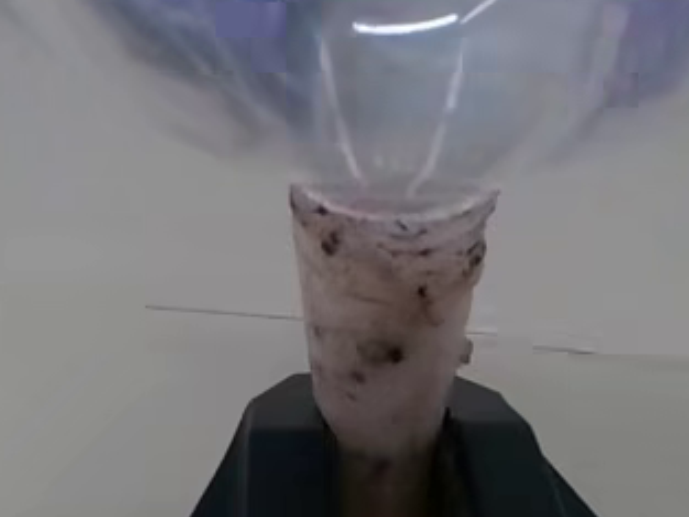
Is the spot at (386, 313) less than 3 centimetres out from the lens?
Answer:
No.
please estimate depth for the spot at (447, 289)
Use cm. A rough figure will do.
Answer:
The camera is 7 centimetres from the spot at (447, 289).
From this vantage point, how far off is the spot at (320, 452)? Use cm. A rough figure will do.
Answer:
7 centimetres.
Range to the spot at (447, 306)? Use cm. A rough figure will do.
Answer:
I'd estimate 7 centimetres.
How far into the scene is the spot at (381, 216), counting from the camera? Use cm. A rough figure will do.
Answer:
It's about 6 centimetres away.
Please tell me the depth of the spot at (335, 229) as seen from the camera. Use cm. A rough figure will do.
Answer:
About 7 centimetres from the camera.
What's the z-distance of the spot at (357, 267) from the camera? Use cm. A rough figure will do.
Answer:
That's 7 centimetres.
